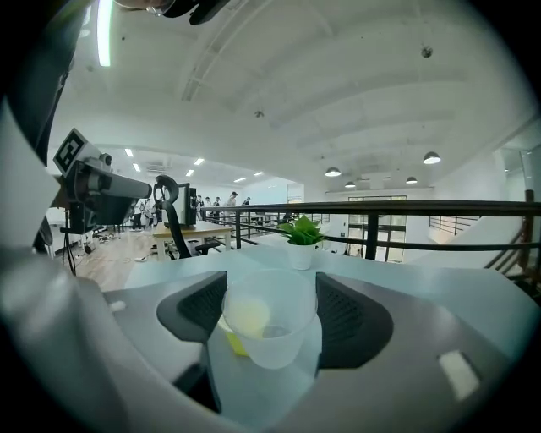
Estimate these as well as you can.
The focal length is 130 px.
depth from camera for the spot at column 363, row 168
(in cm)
502.2cm
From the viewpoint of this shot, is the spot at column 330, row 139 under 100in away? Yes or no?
no
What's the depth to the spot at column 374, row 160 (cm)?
451.7cm
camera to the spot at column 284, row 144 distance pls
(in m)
4.308m
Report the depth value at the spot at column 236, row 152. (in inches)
130.9in
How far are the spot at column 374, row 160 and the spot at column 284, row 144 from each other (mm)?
4051mm
